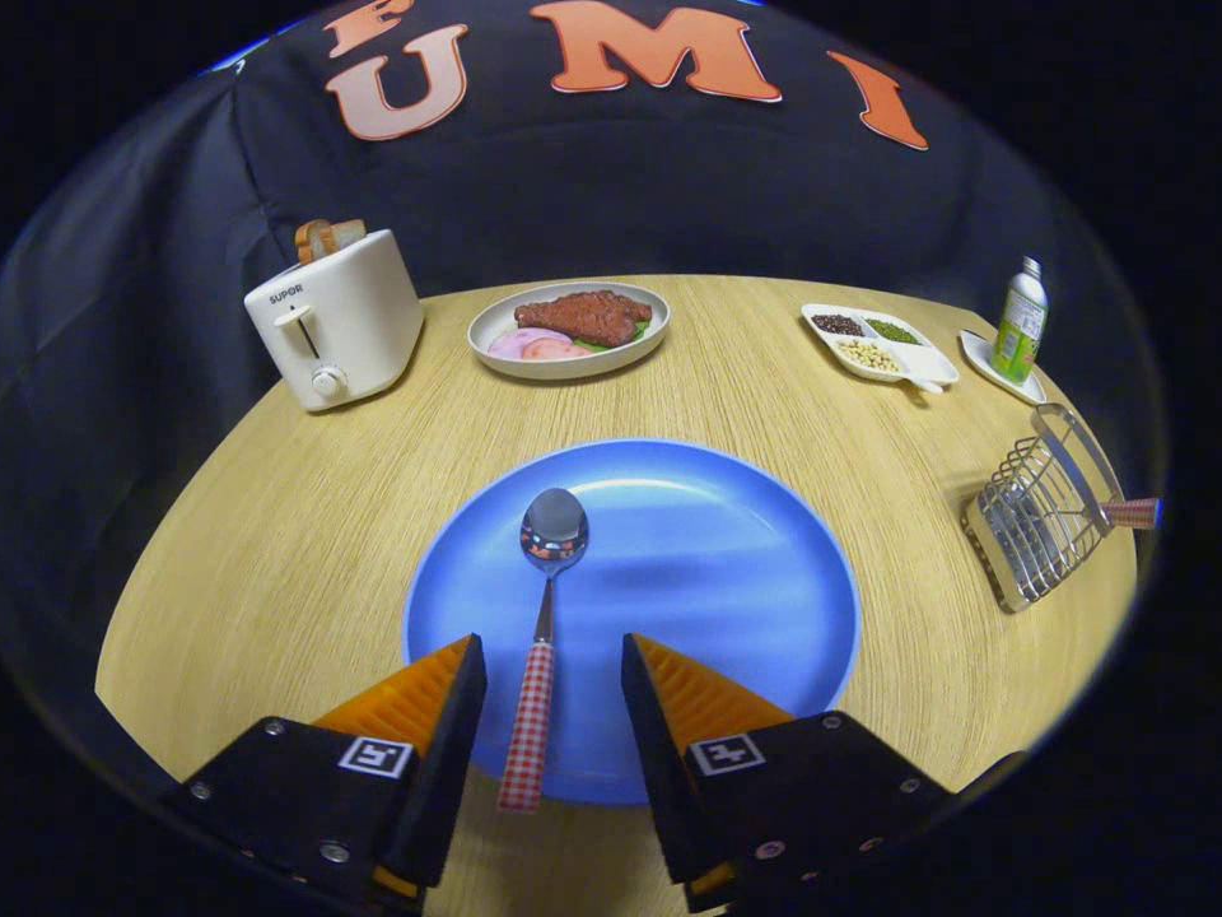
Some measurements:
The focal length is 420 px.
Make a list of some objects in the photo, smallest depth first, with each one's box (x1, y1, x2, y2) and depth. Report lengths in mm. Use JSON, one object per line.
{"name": "blue plate", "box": [404, 439, 860, 805], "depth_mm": 203}
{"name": "spoon with checkered handle", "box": [498, 488, 588, 813], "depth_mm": 219}
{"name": "white toaster", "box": [244, 229, 424, 413], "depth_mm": 320}
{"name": "cooked steak", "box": [514, 290, 652, 348], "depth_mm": 377}
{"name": "small white plate", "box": [467, 281, 671, 381], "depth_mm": 431}

